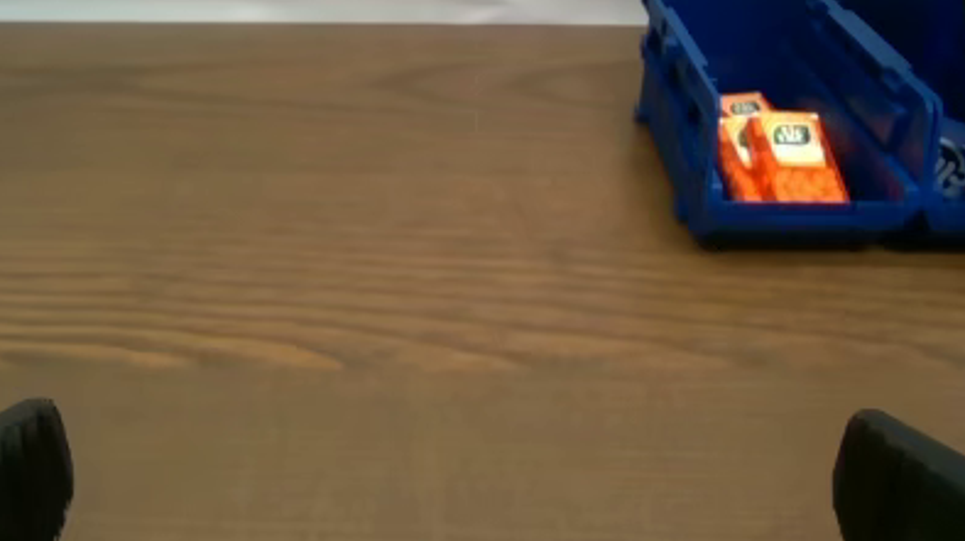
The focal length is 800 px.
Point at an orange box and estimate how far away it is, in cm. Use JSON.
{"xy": [792, 157], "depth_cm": 38.4}
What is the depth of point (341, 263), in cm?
37.6
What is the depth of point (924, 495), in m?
0.07
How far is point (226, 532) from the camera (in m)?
0.26
